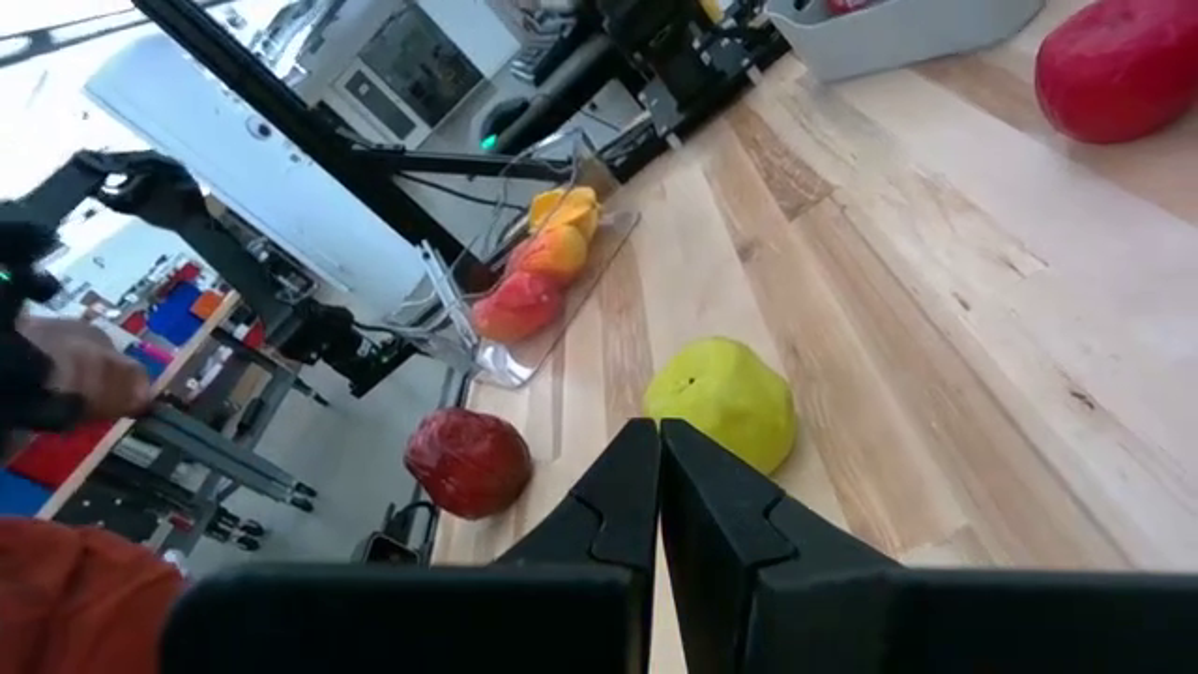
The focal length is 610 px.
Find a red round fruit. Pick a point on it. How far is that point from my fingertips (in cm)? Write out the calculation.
Where the fingertips would meet: at (658, 444), depth ≈ 10.9 cm
Red round fruit: at (468, 459), depth ≈ 42.1 cm
Forward = object depth − fingertip depth = 42.1 − 10.9 = 31.2 cm
Right of the fingertips ≈ -10.1 cm
Down from the fingertips ≈ 6.4 cm
Straight-line distance = √(forward² + right² + down²) = √(31.2² + (-10.1)² + 6.4²) = 33.4 cm
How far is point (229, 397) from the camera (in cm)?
355.4
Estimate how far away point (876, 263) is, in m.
0.354
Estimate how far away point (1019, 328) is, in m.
0.267
